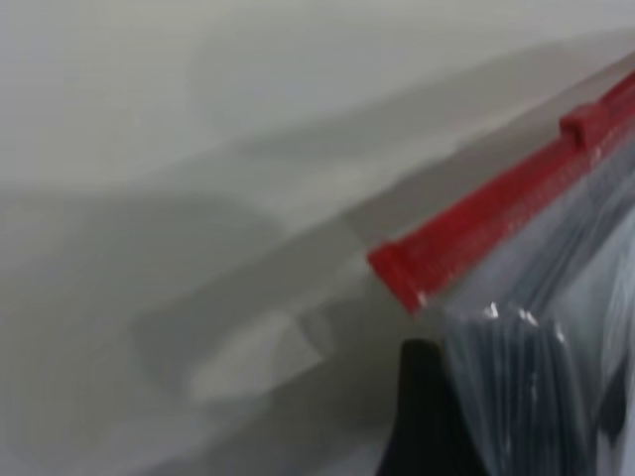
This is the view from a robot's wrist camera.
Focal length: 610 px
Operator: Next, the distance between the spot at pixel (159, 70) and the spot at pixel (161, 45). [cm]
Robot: ~0.4 cm
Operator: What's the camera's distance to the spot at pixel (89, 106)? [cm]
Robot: ~8.5 cm
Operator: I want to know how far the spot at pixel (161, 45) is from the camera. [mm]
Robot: ~90 mm
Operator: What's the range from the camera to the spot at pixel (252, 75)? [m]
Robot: ~0.097 m
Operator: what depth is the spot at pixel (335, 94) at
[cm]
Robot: ~10.5 cm
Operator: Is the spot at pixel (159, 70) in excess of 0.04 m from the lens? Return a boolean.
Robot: true
